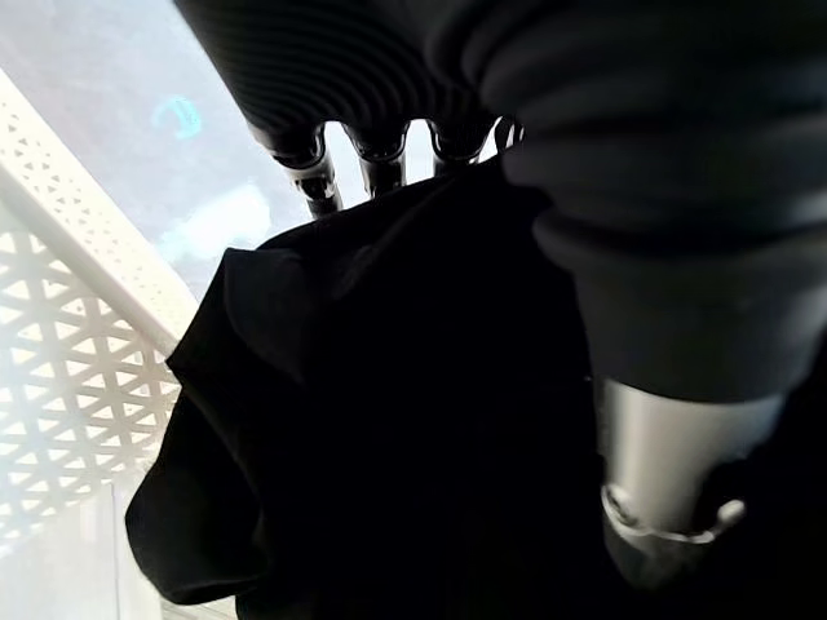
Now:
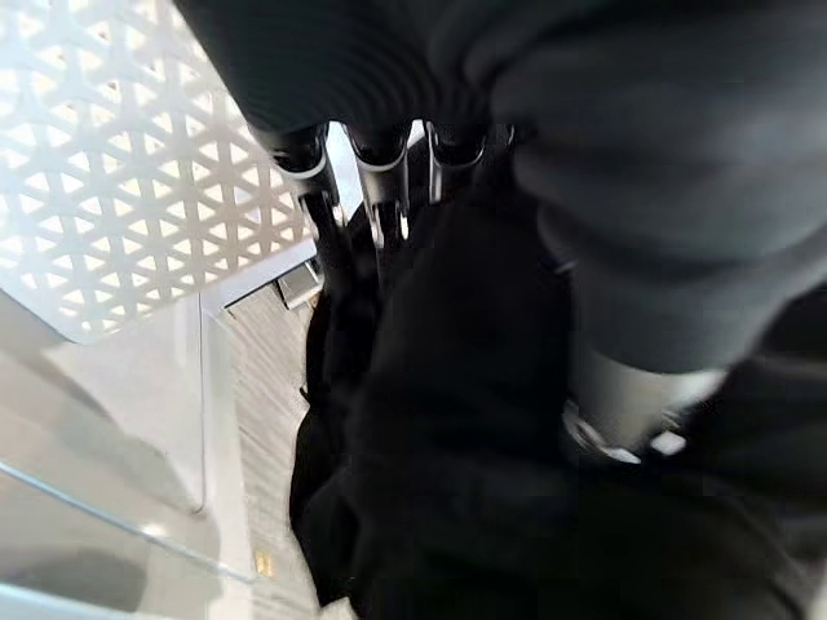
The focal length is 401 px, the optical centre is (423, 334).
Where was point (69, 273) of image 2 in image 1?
out of view
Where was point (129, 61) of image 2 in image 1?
[5, 316]
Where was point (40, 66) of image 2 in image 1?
out of view
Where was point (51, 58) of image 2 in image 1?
out of view
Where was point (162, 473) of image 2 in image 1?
out of view
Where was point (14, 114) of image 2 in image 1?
out of view
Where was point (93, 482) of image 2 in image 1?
out of view
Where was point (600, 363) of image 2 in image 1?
on the gripper
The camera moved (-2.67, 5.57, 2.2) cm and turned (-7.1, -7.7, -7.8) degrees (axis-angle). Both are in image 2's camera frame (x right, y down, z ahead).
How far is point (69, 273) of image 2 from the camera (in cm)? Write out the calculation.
Match in image 1: out of view, so can't triangulate
Depth ≈ 18.5 cm
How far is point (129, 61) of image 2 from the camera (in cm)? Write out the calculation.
Match in image 1: (5, 316)
Lens distortion: small
Corrected for the turn = (5, 316) rotated by (7.1, 7.7, 7.8) degrees = (106, 223)
Parallax in y = 223 - 61 = 162 px
Pixels from centre = 223 - 334 = -111 px
Depth = (focal length · move down - pixels from centre · move ahead) / parallax = (401 · 5.57 - (-111) · 2.2) / 162 = (2233.57 - (-244.2)) / 162 = 2477.77 / 162 = 15.3 cm
